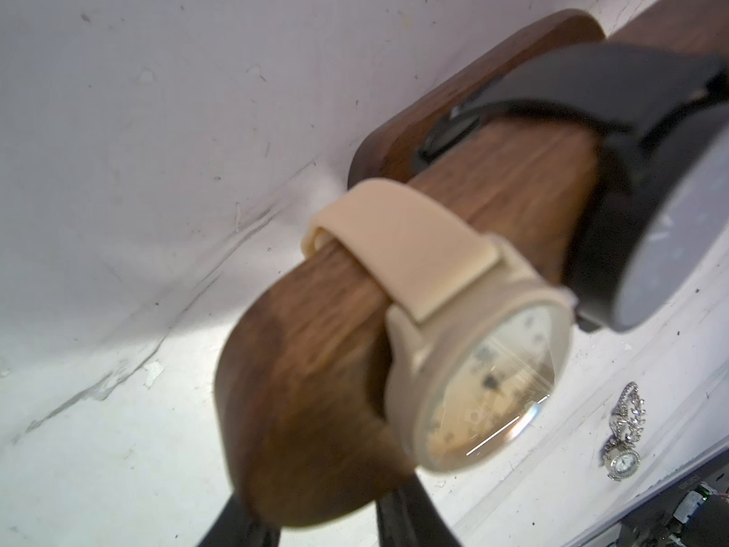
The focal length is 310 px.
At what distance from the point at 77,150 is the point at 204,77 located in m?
0.045

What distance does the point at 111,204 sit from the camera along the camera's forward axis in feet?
0.303

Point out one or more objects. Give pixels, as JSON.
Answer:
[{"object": "black round watch", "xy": [641, 227]}, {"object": "pale round dial", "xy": [485, 374]}]

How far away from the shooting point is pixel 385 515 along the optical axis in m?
0.073

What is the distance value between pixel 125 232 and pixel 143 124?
0.110 ft

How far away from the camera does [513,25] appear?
0.454 ft

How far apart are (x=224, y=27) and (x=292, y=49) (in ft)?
0.073

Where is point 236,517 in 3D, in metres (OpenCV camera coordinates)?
(-0.026, 0.046, 0.060)

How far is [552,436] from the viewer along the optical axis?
24.6cm

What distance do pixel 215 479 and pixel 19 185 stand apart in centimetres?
13.0

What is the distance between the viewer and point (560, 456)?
0.257 metres

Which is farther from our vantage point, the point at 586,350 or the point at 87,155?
the point at 586,350

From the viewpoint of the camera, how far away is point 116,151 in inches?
3.51

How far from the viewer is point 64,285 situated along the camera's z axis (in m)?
0.092

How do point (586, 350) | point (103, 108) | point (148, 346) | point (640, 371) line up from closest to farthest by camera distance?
point (103, 108)
point (148, 346)
point (586, 350)
point (640, 371)

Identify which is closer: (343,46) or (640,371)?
(343,46)

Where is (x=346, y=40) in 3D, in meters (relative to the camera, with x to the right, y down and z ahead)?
(-0.007, -0.079, 0.110)

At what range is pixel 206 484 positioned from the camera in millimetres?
134
